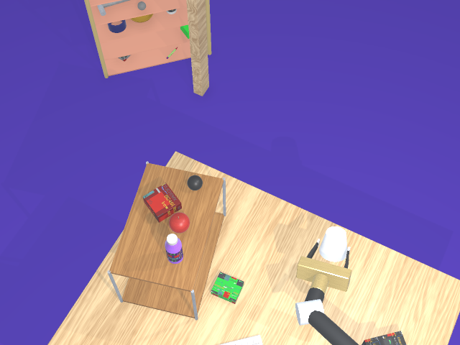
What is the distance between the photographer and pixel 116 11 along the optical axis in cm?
330.4

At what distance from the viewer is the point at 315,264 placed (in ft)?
6.193

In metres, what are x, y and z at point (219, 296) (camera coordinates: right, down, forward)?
(-0.034, 0.399, 2.117)

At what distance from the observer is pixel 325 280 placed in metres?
1.857

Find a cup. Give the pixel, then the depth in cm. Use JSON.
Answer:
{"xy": [334, 244], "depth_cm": 195.6}

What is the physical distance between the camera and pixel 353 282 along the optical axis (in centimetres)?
215.4

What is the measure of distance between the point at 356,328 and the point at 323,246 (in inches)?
12.04

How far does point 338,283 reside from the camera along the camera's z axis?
1872 millimetres

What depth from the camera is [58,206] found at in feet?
10.547

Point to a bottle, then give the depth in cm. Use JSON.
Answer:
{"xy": [174, 249], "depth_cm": 182.7}

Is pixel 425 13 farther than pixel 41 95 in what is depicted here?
Yes

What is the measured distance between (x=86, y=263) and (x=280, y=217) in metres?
1.191

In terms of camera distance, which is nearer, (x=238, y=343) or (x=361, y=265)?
(x=238, y=343)

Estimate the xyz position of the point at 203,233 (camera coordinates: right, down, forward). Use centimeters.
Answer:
(-8.0, 18.1, 195.9)

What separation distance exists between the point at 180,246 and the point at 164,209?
162mm

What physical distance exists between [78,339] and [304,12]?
2476mm

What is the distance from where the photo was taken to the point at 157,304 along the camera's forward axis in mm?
2107

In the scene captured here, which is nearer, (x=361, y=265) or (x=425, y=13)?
(x=361, y=265)

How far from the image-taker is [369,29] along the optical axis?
3.778 metres
